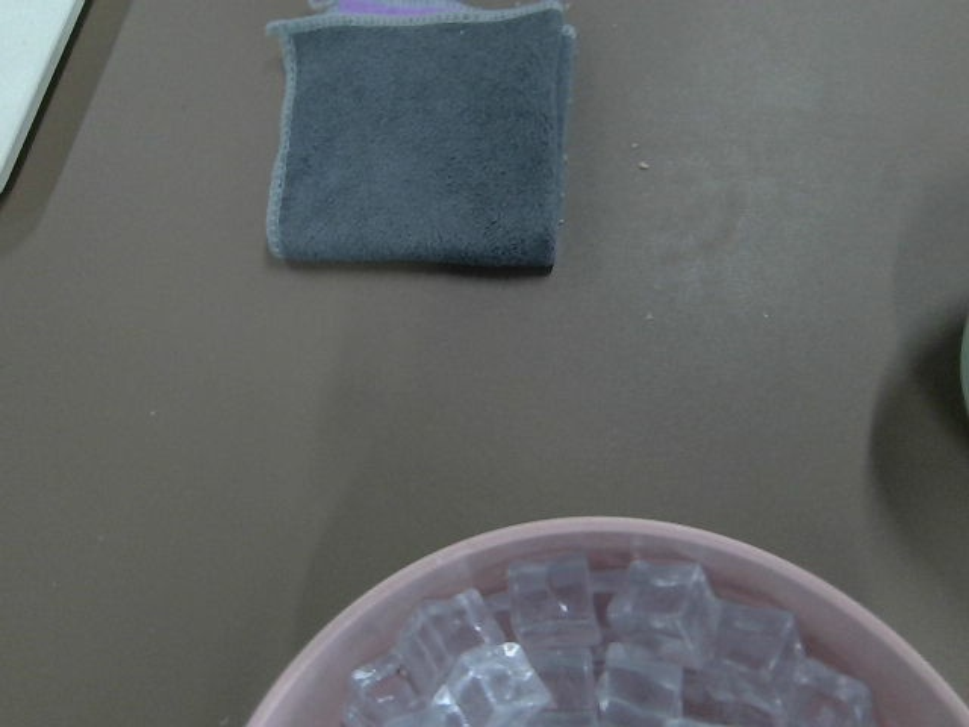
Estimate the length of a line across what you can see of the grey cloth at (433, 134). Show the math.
True size: about 12.4 cm
Edge pixels: (282, 134), (563, 134)
Apparent size = 563 - 282 = 281 px
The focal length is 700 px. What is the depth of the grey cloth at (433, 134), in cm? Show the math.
Depth = focal length * true size / apparent size = 700 * 12.4 / 281 = 30.9 cm
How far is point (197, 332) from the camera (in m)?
0.299
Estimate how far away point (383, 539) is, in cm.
27.4
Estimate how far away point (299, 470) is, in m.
0.283
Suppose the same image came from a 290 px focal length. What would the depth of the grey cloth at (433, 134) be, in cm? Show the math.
Depth = focal length * true size / apparent size = 290 * 12.4 / 281 = 12.8 cm
